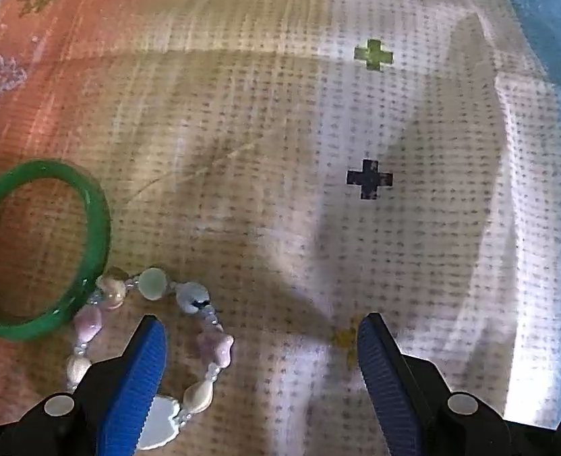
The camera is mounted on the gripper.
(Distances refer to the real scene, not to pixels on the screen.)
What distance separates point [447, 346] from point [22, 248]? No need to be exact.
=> It comes to 16cm.
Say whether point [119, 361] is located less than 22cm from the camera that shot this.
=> yes
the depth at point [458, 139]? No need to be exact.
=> Depth: 15cm.
